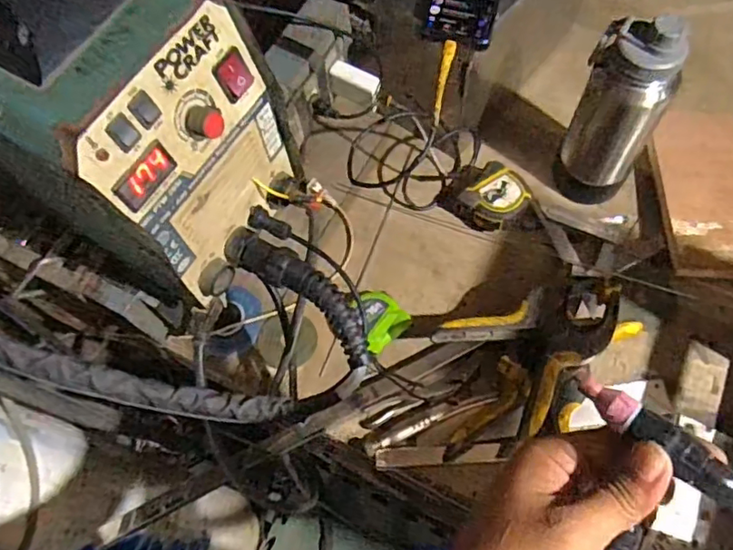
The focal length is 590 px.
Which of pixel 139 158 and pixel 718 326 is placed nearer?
pixel 139 158

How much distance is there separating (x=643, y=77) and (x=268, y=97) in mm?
370

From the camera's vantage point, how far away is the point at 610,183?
0.726m

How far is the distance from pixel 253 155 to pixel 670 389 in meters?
0.520

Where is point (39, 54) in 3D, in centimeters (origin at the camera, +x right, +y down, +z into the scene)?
(-19.1, -13.0, 35.0)

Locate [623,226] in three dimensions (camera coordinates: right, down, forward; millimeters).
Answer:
(325, -61, 724)

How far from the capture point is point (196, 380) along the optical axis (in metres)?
0.577

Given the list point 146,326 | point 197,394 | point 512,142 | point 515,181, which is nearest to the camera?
point 197,394

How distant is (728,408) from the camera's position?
63.6 cm

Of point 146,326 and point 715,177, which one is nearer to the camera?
point 146,326

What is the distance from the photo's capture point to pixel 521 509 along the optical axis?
27.7 centimetres

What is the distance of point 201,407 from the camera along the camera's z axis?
492 mm

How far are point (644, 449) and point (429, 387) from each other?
39.5cm

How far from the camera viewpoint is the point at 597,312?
660 mm

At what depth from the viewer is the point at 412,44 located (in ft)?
2.267

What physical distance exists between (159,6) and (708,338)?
0.658m

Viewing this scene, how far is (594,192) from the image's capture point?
74.8cm

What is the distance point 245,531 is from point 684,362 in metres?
0.944

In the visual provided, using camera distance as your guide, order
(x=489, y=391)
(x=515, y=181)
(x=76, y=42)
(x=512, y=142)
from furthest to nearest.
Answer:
(x=512, y=142), (x=515, y=181), (x=489, y=391), (x=76, y=42)

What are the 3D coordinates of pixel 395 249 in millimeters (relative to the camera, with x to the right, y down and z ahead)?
(38, -33, 749)

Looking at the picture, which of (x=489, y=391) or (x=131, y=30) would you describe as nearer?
(x=131, y=30)

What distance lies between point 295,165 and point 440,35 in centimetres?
21.6

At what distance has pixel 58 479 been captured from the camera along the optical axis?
0.609 metres
